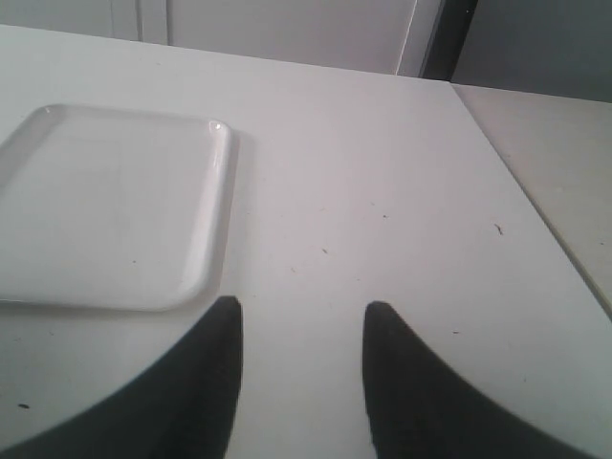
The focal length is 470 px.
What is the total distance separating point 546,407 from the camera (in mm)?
293

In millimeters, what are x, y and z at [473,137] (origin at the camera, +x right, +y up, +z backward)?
(208, 89, -584)

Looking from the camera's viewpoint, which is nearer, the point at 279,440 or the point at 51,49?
the point at 279,440

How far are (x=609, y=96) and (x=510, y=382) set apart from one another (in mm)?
818

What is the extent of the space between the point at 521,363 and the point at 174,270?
0.25 meters

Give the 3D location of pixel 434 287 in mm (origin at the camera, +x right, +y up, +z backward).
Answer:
(101, -61, -367)

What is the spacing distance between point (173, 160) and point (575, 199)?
41.3 centimetres

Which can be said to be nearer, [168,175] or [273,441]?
[273,441]

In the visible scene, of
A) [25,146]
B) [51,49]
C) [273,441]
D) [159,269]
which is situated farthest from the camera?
[51,49]

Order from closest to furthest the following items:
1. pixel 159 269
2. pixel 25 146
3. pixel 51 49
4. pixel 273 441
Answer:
1. pixel 273 441
2. pixel 159 269
3. pixel 25 146
4. pixel 51 49

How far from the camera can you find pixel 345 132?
0.56 metres

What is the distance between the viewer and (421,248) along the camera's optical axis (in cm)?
40.3

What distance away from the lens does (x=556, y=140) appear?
1.999ft

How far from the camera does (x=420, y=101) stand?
0.66 metres

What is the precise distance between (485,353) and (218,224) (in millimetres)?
223

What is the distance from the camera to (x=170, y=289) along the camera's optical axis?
333mm

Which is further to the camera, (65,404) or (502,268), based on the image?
(502,268)

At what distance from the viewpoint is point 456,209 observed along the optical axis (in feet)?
1.49

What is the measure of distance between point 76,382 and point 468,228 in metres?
0.33

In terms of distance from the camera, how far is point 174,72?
63.1cm

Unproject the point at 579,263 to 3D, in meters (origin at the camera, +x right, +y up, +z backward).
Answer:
(0.237, -0.047, -0.412)

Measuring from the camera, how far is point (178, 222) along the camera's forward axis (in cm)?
38.8

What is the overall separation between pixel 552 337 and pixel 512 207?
0.16 metres
